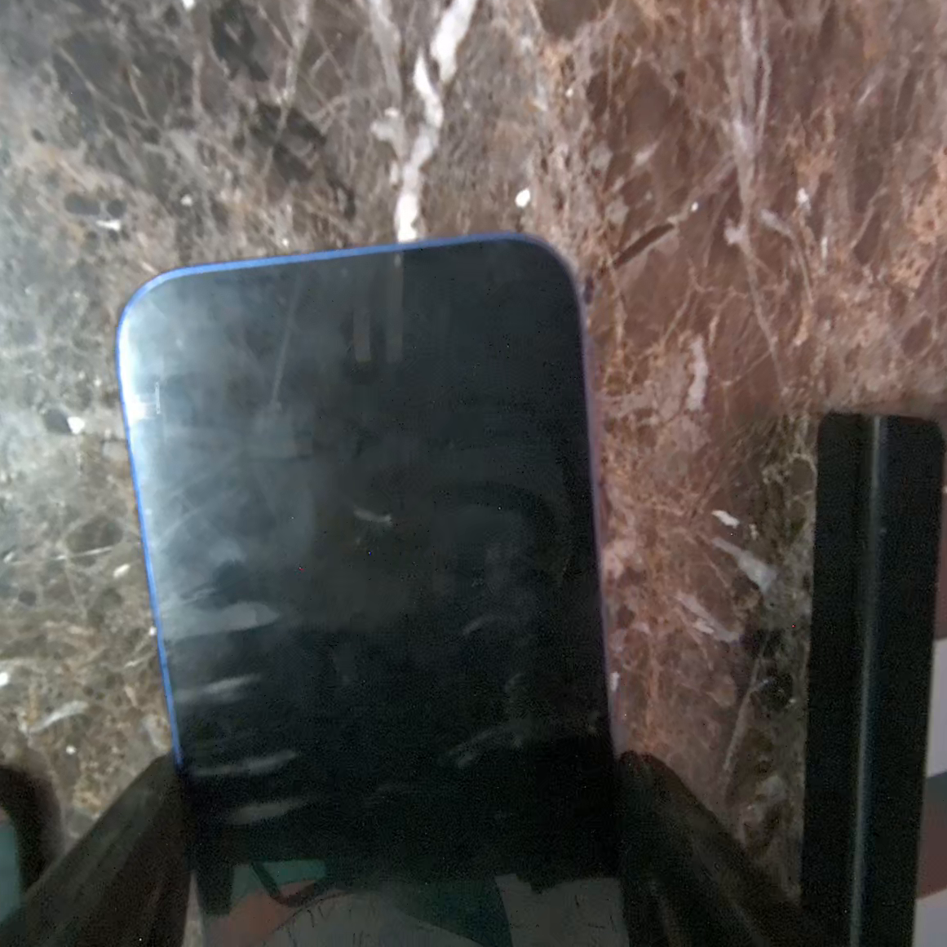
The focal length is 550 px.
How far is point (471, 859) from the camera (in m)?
0.092
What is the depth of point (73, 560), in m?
0.107
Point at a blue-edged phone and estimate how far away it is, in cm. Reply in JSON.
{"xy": [359, 493], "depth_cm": 8.4}
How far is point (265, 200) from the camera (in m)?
0.104
